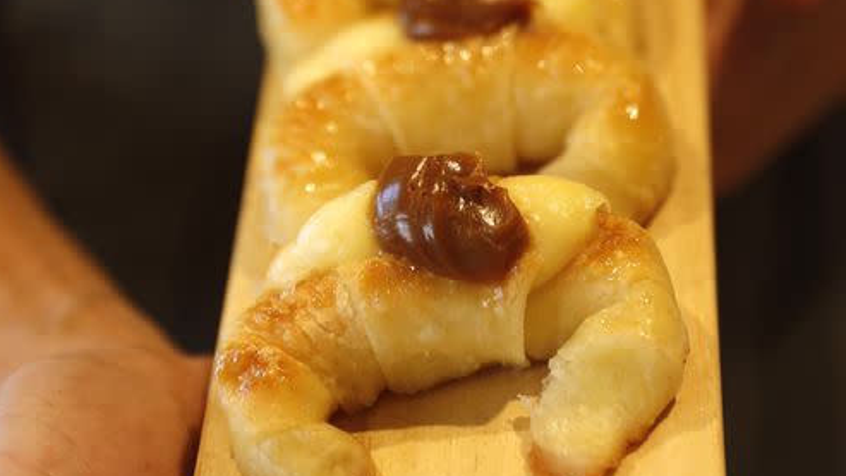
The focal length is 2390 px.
1. Do you know how wide the dulce de leche dollop @ (x=448, y=217) is?
approximately 3.7 cm
2. The croissant @ (x=448, y=335) — depth?
approximately 55.6 cm
